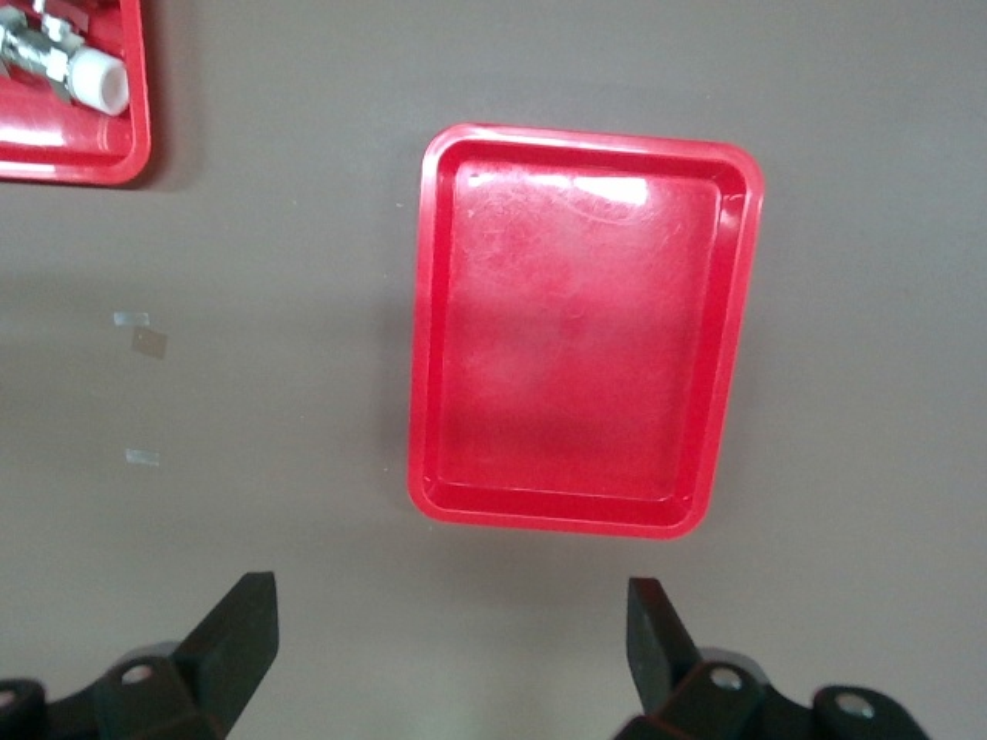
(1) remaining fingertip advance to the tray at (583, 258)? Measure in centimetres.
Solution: Roughly 34.7 centimetres
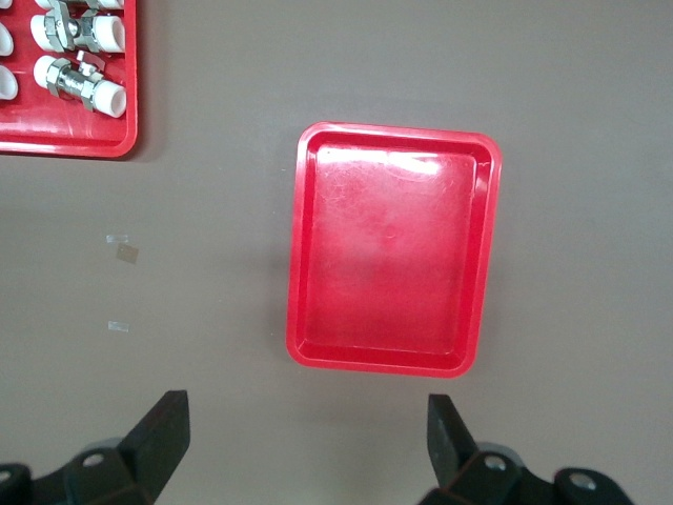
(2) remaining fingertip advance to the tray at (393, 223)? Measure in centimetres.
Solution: Roughly 40.6 centimetres
